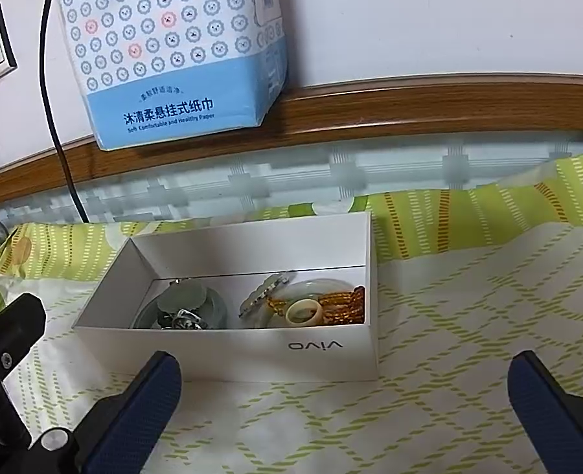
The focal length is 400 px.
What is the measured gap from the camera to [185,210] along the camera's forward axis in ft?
1.26

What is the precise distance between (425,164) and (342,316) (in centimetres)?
16.0

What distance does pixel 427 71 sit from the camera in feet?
0.93

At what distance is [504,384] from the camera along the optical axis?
0.17 metres

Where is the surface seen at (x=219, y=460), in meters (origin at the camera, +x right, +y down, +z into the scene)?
(-0.040, 0.113, 0.179)

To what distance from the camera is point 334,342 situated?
7.23 inches

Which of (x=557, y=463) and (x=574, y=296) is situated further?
(x=574, y=296)

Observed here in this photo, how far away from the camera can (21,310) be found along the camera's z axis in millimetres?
125

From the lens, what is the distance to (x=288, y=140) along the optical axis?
0.992ft

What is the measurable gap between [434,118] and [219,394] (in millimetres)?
234

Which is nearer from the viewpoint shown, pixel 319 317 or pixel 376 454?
pixel 376 454

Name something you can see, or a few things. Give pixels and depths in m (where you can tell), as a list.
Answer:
- long white box (250, 359): 0.201 m
- pale ring (305, 315)
- green bangle (182, 307)

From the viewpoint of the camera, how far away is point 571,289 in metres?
0.20

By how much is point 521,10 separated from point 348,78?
153 mm

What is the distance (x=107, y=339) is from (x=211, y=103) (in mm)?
165

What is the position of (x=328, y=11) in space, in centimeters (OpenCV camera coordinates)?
(2.4, -17.5, 27.4)

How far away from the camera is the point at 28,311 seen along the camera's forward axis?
0.421ft

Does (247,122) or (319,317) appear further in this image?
(247,122)
